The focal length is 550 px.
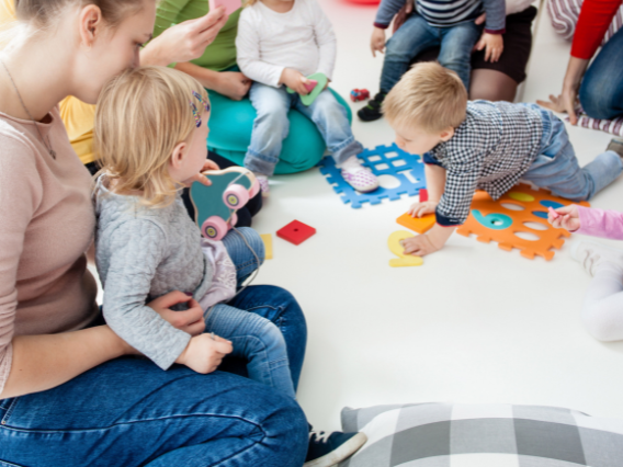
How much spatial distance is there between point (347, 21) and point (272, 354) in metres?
3.04

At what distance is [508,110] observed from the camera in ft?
5.52

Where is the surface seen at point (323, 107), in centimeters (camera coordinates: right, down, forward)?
(4, -46, 203)

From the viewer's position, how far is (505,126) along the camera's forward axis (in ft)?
5.36

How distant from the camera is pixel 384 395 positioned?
1249 mm

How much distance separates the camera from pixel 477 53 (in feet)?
7.67

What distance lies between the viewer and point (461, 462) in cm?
92

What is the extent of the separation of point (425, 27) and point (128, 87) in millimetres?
1819

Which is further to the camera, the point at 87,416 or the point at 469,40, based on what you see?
the point at 469,40

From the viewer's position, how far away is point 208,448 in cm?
86

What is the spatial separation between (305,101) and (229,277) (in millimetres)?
1028

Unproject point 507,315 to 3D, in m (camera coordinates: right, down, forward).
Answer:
(0.51, 0.21, 1.45)

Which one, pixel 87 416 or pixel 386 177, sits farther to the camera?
pixel 386 177

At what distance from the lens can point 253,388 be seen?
3.06 ft

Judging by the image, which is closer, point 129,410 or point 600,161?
point 129,410

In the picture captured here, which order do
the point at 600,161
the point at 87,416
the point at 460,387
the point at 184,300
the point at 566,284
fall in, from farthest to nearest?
the point at 600,161 > the point at 566,284 > the point at 460,387 > the point at 184,300 > the point at 87,416

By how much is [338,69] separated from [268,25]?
946 millimetres

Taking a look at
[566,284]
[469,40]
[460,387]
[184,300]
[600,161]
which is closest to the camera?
[184,300]

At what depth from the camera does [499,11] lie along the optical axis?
7.27 feet

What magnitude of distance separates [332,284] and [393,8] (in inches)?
57.5

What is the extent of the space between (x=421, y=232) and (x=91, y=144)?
1.02 meters

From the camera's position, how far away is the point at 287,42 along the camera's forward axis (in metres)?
2.07

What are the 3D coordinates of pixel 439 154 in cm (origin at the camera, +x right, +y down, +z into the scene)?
(37, -23, 163)
